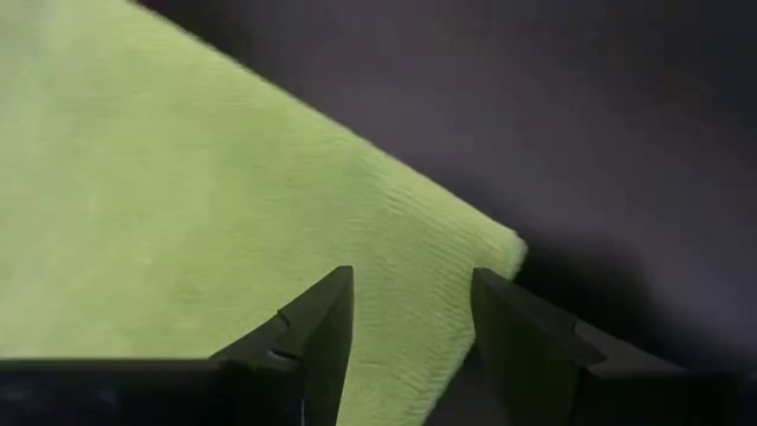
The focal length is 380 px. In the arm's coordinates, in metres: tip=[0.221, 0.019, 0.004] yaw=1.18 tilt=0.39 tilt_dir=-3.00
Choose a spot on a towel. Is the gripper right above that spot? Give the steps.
Towel: pixel (503, 247)
Going straight down, the gripper lands at: (422, 269)
Gap right in the picture ≈ 0.025 m
Gap up in the picture ≈ 0.008 m
Picture right, in the arm's axes = (cos(yaw), sin(yaw)) = (cos(1.18), sin(1.18)) = (0.381, 0.925)
Picture up, in the arm's axes = (-sin(yaw), cos(yaw)) = (-0.925, 0.381)
Move = gap right × picture right + gap up × picture up = 0.025 × (0.381, 0.925) + 0.008 × (-0.925, 0.381) = (0.002, 0.026) m
Target = tip + move = (0.221, 0.019) + (0.002, 0.026) = (0.223, 0.045) m
Length of the move = √(0.002² + 0.026²) = 0.026 m
Lined up (within 0.02 m)? 0.026 ≥ 0.02, so no
